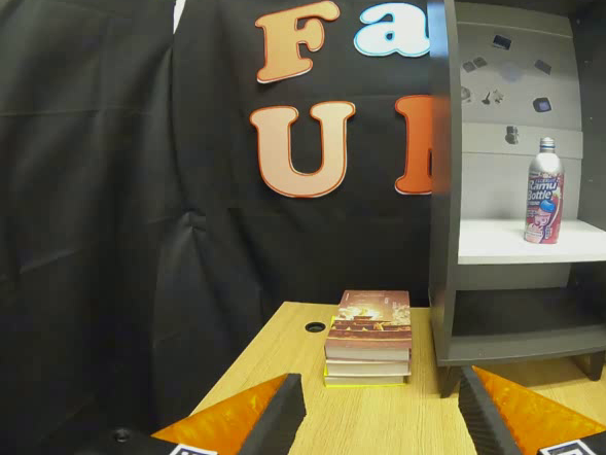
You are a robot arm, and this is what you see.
Quick one: depth of the pale wooden table at (x=368, y=441)?
(a) 45.4 cm
(b) 30.0 cm
(a)
Which one is less deep in the scene, the point at (x=195, y=125) or the tall dark grey cabinet at (x=543, y=163)?
(a) the tall dark grey cabinet at (x=543, y=163)
(b) the point at (x=195, y=125)
(a)
Which is nearer to us in this shot, the point at (x=499, y=160) or the point at (x=266, y=256)?
(a) the point at (x=499, y=160)
(b) the point at (x=266, y=256)
(a)
Tell me whether the point at (x=493, y=143) is closer to the camera than the point at (x=522, y=231).
(a) No
(b) Yes
(a)
Find the distance between the point at (x=135, y=396) and the camera.
(a) 43.3 cm
(b) 80.0 cm
(b)
I want to know how far the point at (x=593, y=19) is from the camera.
(a) 36.3 cm
(b) 23.7 cm
(a)
